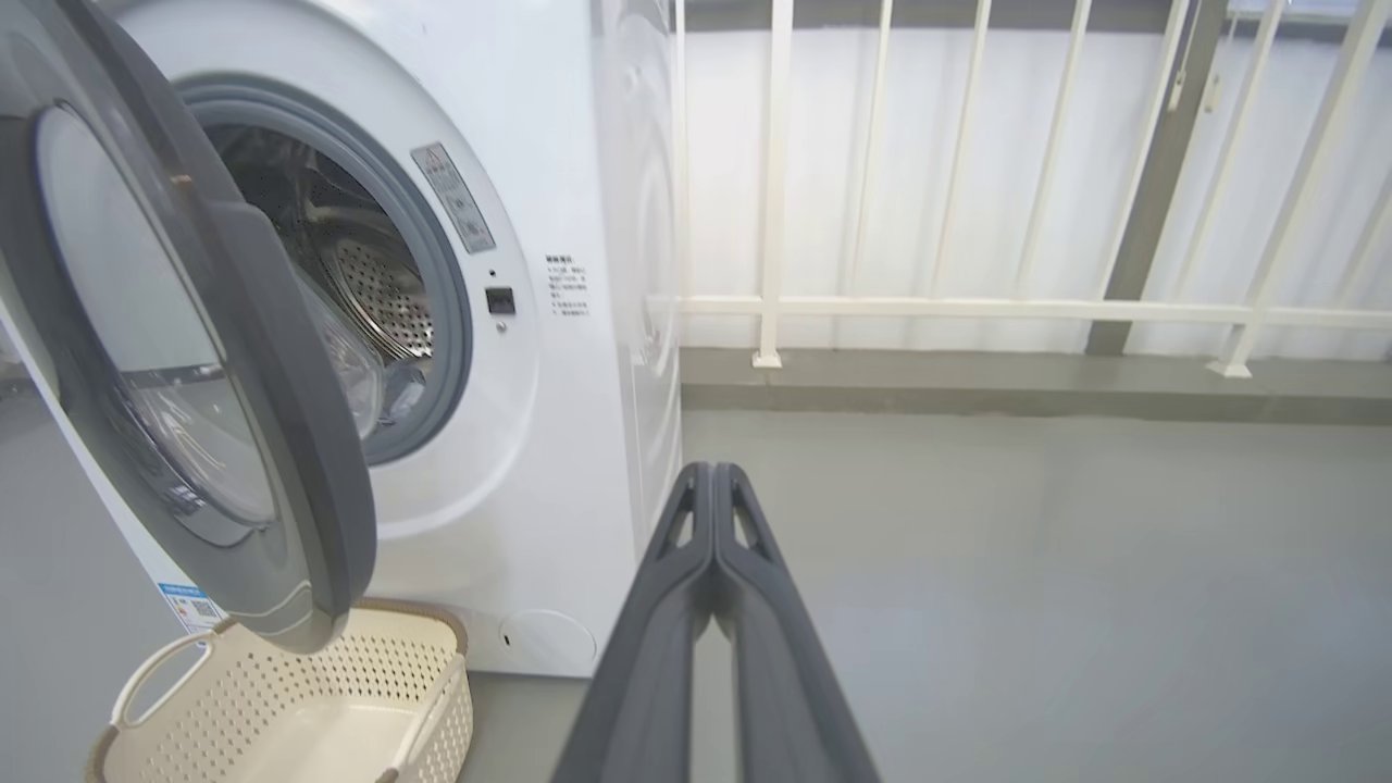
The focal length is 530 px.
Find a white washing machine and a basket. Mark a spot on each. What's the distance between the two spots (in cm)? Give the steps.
White washing machine: at (437, 134), depth ≈ 36.5 cm
Basket: at (350, 713), depth ≈ 56.5 cm
Difference in the image plane ≈ 56.5 cm
Depth difference = 56.5 - 36.5 = 20.0 cm
Total distance = √(difference in the image plane² + depth difference²) = √(56.5² + 20.0²) = 59.9 cm
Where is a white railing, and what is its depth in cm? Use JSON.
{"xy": [1248, 317], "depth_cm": 110.5}
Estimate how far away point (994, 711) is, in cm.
54.9
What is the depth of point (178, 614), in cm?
59.0
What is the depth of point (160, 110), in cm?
18.8
